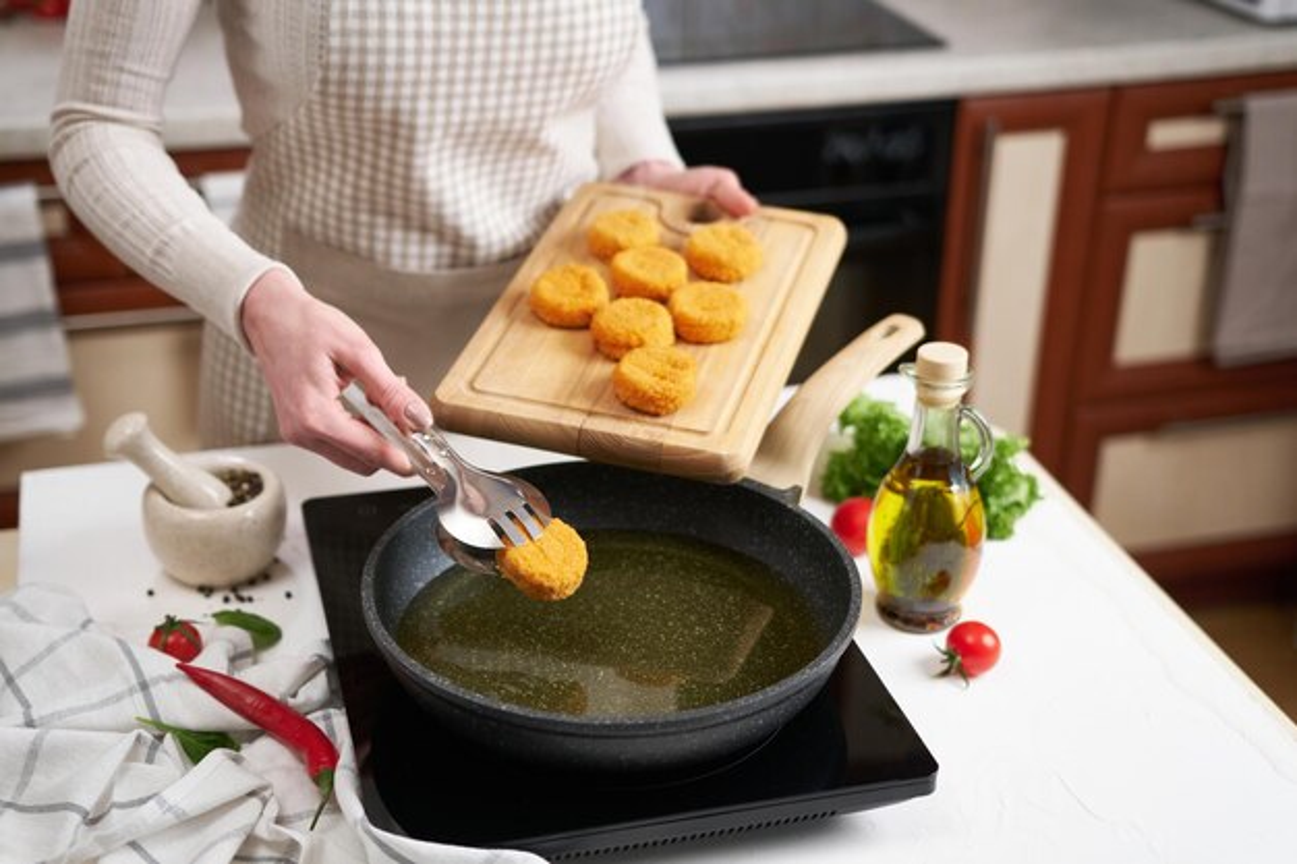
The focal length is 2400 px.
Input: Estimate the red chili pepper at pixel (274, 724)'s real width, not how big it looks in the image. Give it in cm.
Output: 1.8 cm
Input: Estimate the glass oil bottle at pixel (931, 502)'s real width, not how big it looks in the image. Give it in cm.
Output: 6.3 cm
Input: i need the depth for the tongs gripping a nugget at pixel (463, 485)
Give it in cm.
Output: 136.2 cm
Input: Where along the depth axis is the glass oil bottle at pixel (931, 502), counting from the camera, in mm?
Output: 1405 mm
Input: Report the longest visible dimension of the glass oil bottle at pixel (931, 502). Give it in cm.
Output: 17.1 cm
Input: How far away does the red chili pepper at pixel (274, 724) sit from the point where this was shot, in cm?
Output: 133.3 cm
